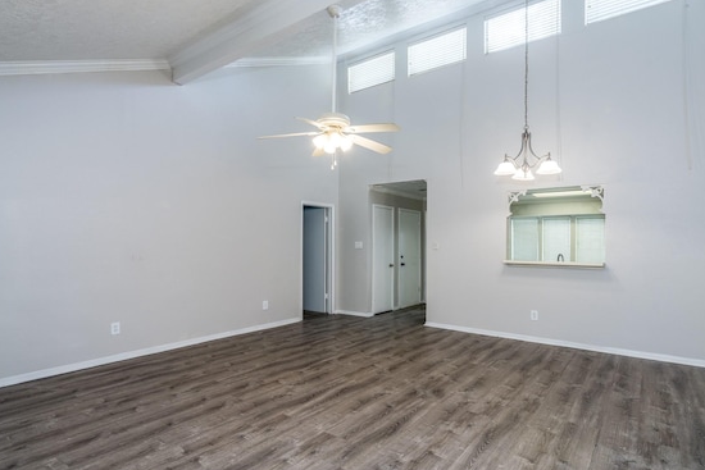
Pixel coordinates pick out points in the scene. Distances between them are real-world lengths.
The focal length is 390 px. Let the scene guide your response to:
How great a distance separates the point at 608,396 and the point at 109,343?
485 centimetres

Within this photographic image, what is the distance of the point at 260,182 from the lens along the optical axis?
18.9 ft

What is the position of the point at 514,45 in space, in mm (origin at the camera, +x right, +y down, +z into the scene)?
(2121, -2471, 5090)

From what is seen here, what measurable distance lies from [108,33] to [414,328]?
4.87m

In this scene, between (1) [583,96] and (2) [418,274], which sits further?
(2) [418,274]

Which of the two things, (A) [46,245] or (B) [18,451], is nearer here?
(B) [18,451]

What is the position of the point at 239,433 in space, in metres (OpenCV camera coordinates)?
(-0.76, 1.33, 2.60)

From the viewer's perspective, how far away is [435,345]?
4.77 metres

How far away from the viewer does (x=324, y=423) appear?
8.95 feet

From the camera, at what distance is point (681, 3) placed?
4.00 m

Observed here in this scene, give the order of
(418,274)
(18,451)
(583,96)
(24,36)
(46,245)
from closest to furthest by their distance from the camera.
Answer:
(18,451) < (24,36) < (46,245) < (583,96) < (418,274)

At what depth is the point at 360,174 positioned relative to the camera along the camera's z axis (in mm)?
6682

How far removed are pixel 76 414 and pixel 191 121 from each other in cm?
342

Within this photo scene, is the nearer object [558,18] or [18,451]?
[18,451]

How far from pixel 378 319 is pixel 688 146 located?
4.55 metres

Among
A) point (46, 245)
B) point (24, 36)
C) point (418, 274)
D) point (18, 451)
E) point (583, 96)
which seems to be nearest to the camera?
point (18, 451)

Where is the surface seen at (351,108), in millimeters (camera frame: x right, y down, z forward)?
(-3, -2163, 6737)

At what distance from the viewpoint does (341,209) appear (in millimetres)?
6947

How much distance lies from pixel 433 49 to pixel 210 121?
11.1 ft

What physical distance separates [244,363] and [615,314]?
417 cm

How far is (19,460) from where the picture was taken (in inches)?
91.7

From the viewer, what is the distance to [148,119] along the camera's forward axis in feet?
14.9

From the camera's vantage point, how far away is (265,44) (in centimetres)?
376
